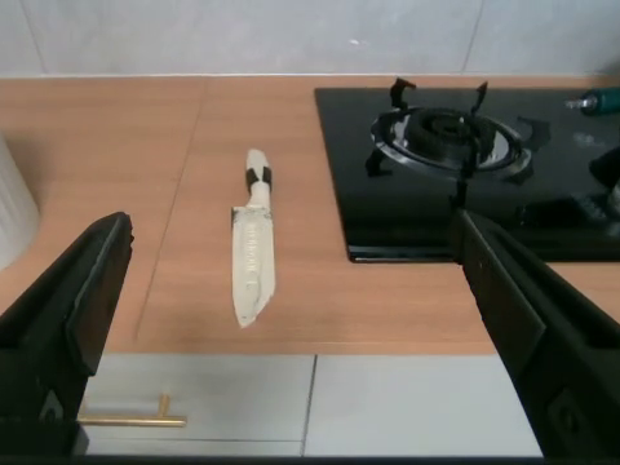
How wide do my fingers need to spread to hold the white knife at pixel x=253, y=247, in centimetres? 4.0
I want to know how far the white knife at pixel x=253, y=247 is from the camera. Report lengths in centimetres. 40.9
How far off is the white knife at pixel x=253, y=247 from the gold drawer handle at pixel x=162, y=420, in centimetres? 20.2
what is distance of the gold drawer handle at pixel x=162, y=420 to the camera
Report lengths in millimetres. 430
